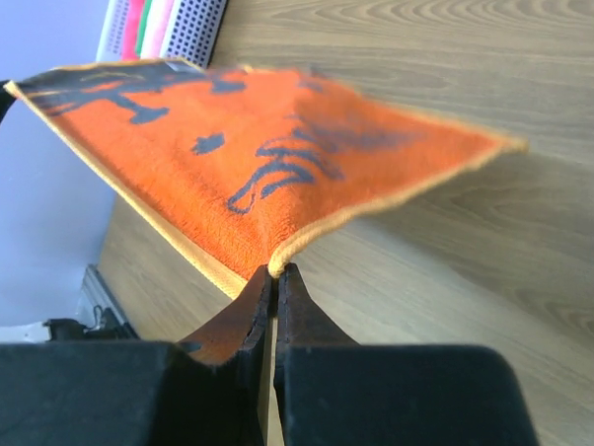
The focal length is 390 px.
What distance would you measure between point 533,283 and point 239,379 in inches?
13.08

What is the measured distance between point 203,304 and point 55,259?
1.873 feet

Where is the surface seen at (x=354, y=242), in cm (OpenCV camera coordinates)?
(6.5, 2.2, 43.9)

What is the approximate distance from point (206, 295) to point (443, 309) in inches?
15.48

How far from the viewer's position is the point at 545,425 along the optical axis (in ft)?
0.978

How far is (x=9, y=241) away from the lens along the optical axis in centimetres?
89.1

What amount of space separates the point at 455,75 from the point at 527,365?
266mm

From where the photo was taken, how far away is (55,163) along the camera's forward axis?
891 millimetres

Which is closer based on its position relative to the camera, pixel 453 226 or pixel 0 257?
pixel 453 226

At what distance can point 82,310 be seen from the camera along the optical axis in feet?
3.383

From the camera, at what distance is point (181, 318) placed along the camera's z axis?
67.9 centimetres

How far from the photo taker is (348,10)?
478 millimetres

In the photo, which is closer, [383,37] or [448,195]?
[448,195]

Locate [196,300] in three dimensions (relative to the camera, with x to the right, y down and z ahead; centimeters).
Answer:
(-16.7, 12.9, 65.0)

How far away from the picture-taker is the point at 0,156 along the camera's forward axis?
2.690ft

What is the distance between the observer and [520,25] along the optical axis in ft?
1.111

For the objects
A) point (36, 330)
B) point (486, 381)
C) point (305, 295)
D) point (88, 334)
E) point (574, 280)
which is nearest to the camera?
point (486, 381)

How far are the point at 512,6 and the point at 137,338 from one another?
0.803 meters

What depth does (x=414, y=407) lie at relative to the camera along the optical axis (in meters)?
0.031

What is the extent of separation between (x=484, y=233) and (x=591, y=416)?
152 mm

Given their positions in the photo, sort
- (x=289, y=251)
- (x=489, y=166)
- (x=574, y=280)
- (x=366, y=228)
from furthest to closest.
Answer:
1. (x=366, y=228)
2. (x=489, y=166)
3. (x=574, y=280)
4. (x=289, y=251)

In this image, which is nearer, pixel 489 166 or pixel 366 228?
pixel 489 166

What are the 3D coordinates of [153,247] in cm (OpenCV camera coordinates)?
(-28.9, 4.9, 78.0)
